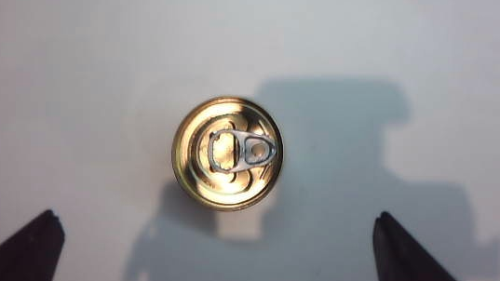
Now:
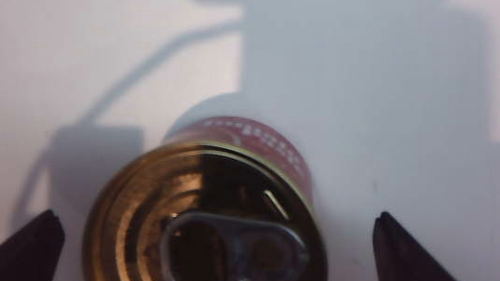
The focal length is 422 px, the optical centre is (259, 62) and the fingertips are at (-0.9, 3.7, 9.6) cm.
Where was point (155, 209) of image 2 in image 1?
[208, 127]
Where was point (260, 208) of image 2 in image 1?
[256, 129]
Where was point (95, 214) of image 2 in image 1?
[179, 129]
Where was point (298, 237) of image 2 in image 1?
[272, 142]
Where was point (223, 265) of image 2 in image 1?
[238, 155]
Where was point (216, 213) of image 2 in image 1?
[237, 130]
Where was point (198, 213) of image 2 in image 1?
[228, 130]
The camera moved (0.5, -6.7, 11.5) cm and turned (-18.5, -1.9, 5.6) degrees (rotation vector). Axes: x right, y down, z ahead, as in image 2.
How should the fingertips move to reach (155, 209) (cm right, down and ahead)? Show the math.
In image 1: (208, 127)
Lens distortion: small
With the camera's turn undone = (208, 127) rotated by (18.5, 1.9, -5.6) degrees = (222, -6)
Parallax in y = -6 - 209 = -215 px
Pixels from centre = -6 - 62 = -68 px
Depth = (focal length * move down - pixels from centre * move ahead) / parallax = (422 * (-6.7) - (-68) * 11.5) / (-215) = (-2827.4 - (-782)) / (-215) = -2045.4 / (-215) = 9.5 cm
Right of the camera = (x - centre x) * depth / focal length = (155 - 259) * 9.5 / 422 = -2.3 cm
Down from the camera = (y - centre y) * depth / focal length = (209 - 62) * 9.5 / 422 = 3.3 cm
Offset = (right, down, depth) - fingertips = (-2.3, 3.3, 9.5) - (-0.9, 3.7, 9.6) = (-1.4, -0.4, -0.1) cm
Between the fingers? yes
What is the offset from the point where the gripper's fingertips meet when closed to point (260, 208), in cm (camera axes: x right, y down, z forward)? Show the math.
In image 1: (256, 129)
Lens distortion: small
With the camera's turn undone = (256, 129) rotated by (18.5, 1.9, -5.6) degrees = (270, -9)
Parallax in y = -9 - 208 = -217 px
Pixels from centre = -9 - 62 = -71 px
Depth = (focal length * move down - pixels from centre * move ahead) / parallax = (422 * (-6.7) - (-71) * 11.5) / (-217) = (-2827.4 - (-816.5)) / (-217) = -2010.9 / (-217) = 9.3 cm
Right of the camera = (x - centre x) * depth / focal length = (260 - 259) * 9.3 / 422 = 0.0 cm
Down from the camera = (y - centre y) * depth / focal length = (208 - 62) * 9.3 / 422 = 3.2 cm
Offset = (right, down, depth) - fingertips = (0.0, 3.2, 9.3) - (-0.9, 3.7, 9.6) = (0.9, -0.5, -0.3) cm
Between the fingers? yes
